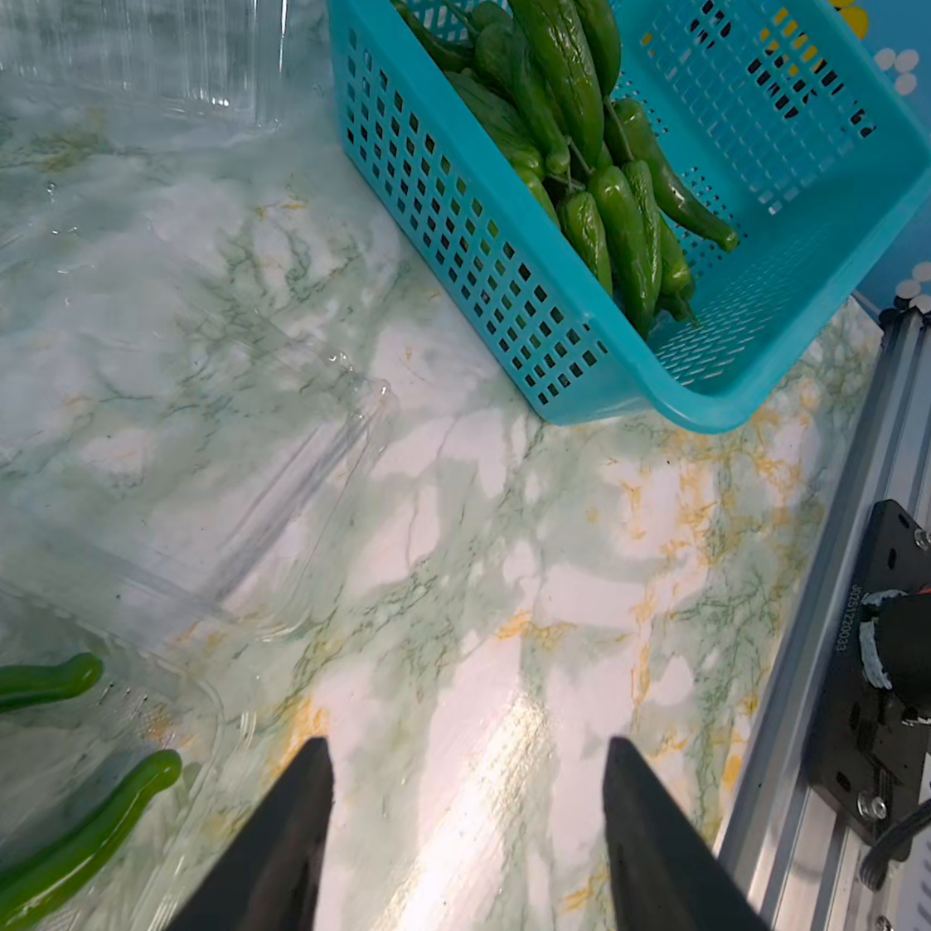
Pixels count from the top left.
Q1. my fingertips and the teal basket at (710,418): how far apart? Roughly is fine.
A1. 6 in

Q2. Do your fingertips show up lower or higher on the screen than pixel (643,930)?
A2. higher

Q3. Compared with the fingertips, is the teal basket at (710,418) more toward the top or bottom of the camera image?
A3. top

